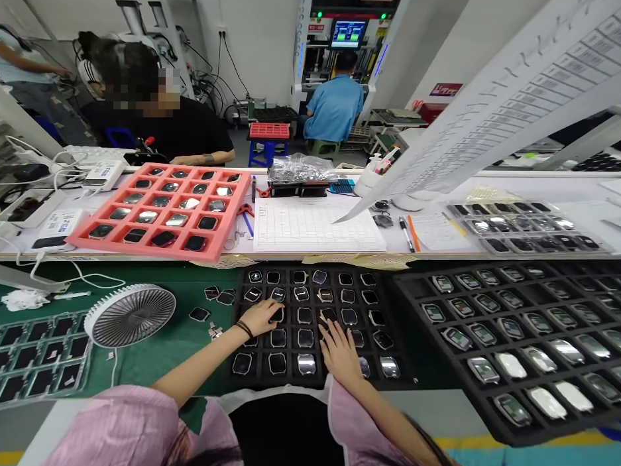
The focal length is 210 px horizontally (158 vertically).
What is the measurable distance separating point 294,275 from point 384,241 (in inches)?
11.53

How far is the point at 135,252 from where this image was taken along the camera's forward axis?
0.38 m

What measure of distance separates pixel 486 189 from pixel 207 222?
83.9 centimetres

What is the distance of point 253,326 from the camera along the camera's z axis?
17.46 inches

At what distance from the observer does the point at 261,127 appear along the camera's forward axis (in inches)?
76.08

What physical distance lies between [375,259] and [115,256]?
592 mm

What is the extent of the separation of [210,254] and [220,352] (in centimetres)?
23.0

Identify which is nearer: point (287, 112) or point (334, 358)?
point (334, 358)

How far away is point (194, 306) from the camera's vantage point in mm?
570

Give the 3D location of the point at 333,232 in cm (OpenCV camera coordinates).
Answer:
(5.1, -0.1, 52.2)

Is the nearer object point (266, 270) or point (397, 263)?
point (397, 263)

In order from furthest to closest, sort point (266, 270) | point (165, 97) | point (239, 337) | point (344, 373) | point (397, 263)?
point (165, 97), point (266, 270), point (397, 263), point (344, 373), point (239, 337)

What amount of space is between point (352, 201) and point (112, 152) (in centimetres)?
151.4

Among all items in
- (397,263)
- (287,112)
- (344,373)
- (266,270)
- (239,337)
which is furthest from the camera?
(287,112)

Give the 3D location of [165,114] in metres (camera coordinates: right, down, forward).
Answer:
(-0.573, -0.628, 0.751)

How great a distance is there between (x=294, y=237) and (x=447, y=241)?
36.3cm

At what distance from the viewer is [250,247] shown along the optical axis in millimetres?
455

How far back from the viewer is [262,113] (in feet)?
6.94

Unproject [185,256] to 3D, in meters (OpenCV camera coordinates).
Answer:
(-0.249, 0.062, 0.387)

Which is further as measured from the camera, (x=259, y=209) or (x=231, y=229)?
(x=259, y=209)

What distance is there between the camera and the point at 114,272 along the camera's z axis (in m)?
0.60

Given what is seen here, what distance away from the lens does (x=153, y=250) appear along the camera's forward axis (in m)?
0.38

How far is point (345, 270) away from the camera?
2.306 ft
